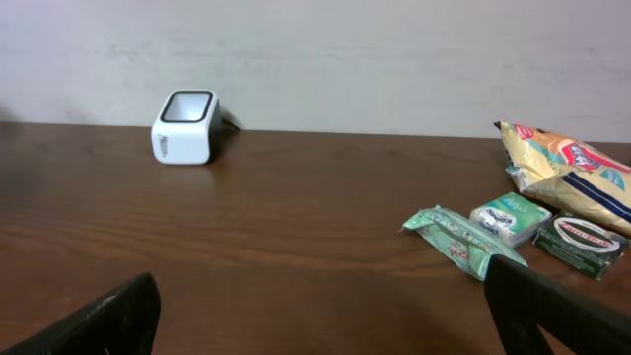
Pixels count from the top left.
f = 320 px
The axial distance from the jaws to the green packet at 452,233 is 0.188 metres.
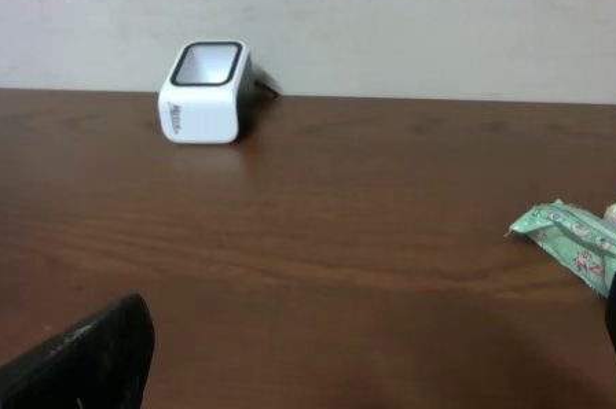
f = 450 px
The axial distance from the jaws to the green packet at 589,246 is 0.179 metres.
